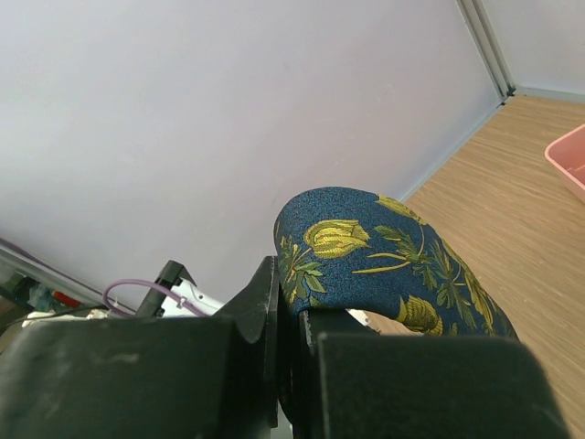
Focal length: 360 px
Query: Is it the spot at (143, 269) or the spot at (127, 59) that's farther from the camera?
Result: The spot at (143, 269)
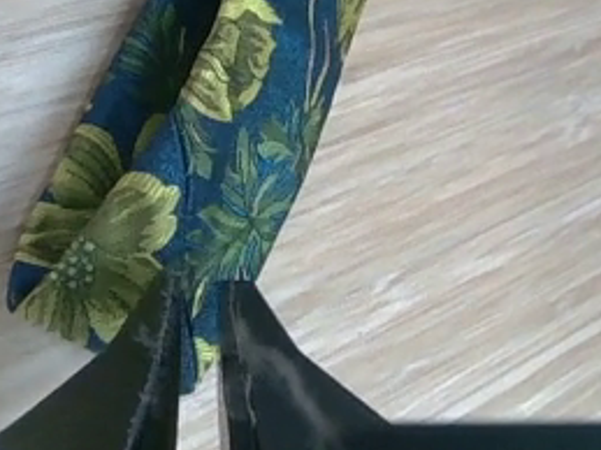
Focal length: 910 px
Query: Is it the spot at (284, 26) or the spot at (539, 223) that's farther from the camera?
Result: The spot at (539, 223)
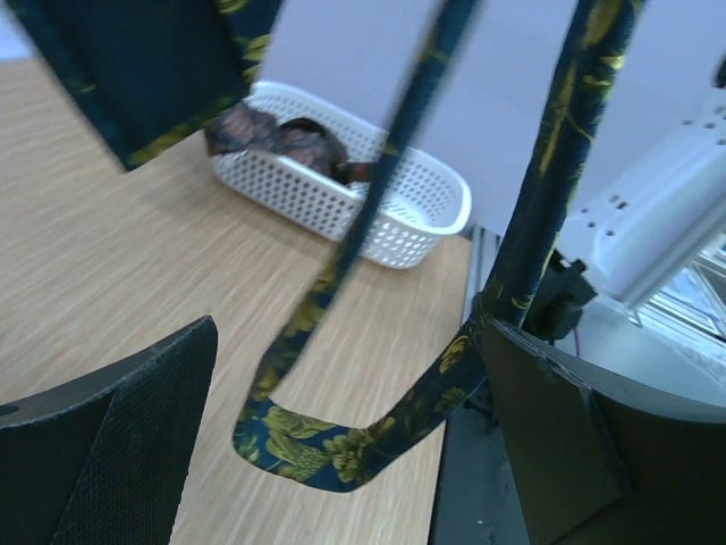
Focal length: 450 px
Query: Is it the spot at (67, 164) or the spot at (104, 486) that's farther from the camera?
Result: The spot at (67, 164)
